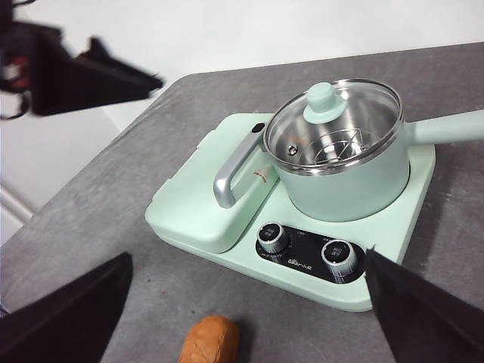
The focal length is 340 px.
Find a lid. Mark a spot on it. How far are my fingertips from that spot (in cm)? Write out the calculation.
Where the fingertips would meet: pixel (250, 262), depth ≈ 12.3 cm
Lid: pixel (340, 124), depth ≈ 37.9 cm
Ahead = object depth - fingertip depth = 37.9 - 12.3 = 25.6 cm
Right of the fingertips ≈ 10.2 cm
Down from the fingertips ≈ -9.2 cm
Total distance = √(ahead² + right² + down²) = √(25.6² + 10.2² + (-9.2)²) = 29.1 cm
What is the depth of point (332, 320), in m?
0.379
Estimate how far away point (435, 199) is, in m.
0.434
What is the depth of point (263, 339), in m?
0.393
